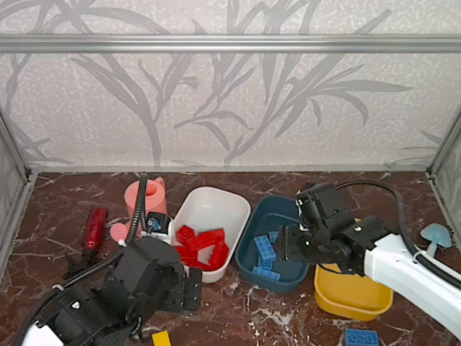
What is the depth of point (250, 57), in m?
1.02
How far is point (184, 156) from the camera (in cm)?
124.3
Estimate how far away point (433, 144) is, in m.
1.21
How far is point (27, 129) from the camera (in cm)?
115.8
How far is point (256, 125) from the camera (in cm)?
116.7
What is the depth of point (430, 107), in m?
1.13
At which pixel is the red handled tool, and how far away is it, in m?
(94, 226), 1.063 m
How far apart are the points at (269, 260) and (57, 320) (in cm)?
60.1
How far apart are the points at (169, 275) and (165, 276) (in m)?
0.007
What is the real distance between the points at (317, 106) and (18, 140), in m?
0.81
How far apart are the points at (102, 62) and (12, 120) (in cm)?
31.0
